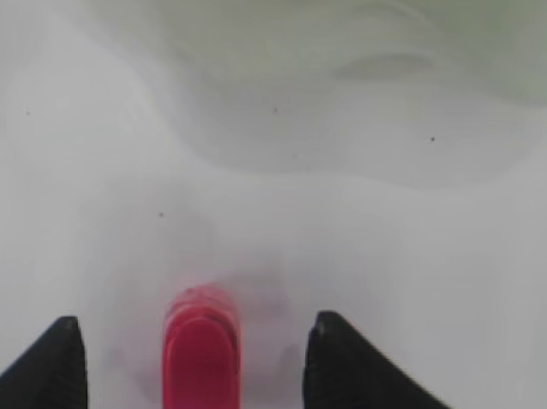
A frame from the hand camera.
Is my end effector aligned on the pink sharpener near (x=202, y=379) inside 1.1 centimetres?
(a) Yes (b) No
b
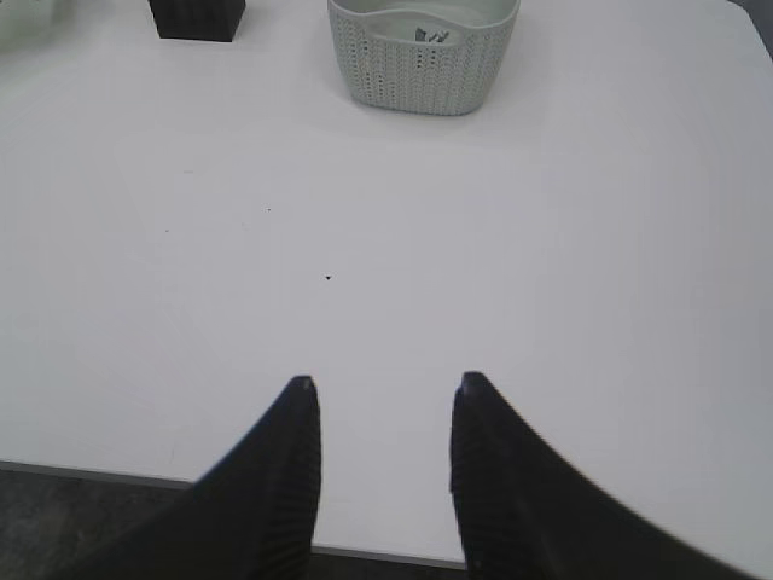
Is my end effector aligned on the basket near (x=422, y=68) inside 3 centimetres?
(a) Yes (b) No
b
